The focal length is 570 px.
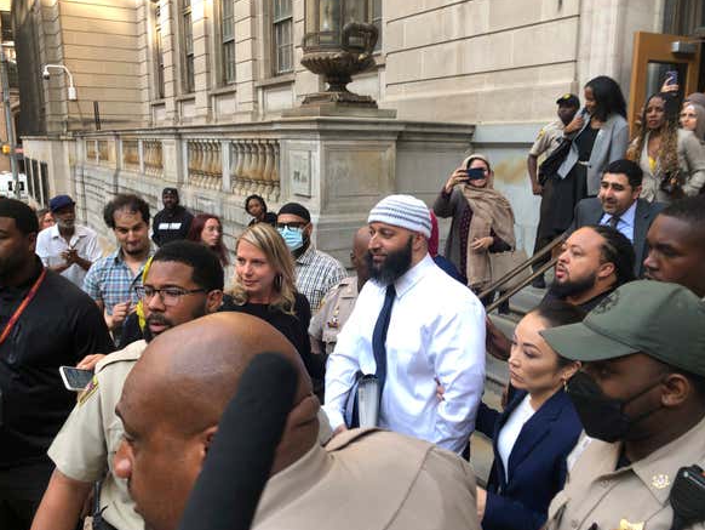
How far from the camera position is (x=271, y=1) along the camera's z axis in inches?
614

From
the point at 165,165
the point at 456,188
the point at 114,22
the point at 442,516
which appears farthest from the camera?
the point at 114,22

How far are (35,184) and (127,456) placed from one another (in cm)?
3575

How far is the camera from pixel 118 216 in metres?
4.30

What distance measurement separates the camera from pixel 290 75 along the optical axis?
14.8 m

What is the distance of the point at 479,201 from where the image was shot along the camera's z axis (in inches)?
224

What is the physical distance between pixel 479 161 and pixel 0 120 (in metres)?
65.6

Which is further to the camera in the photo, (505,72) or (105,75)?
(105,75)

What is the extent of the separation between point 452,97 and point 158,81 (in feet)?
65.1

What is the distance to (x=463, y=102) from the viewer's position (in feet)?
29.5

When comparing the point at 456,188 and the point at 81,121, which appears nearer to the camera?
the point at 456,188

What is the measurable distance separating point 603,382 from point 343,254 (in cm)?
589

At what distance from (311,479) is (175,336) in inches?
18.4

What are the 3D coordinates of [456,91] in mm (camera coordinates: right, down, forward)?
(1679, -2806, 9166)

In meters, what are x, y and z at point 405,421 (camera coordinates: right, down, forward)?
(0.25, 0.75, 2.74)

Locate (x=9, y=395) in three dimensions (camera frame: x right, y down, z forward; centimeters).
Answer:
(-165, 63, 277)

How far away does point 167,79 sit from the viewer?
23.0 metres

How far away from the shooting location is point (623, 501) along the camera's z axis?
150cm

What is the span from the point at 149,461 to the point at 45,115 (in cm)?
3410

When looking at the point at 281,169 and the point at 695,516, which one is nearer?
the point at 695,516

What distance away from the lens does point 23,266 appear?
116 inches

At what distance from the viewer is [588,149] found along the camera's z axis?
5775mm

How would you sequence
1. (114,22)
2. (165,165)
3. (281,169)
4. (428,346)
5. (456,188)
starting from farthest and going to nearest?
1. (114,22)
2. (165,165)
3. (281,169)
4. (456,188)
5. (428,346)
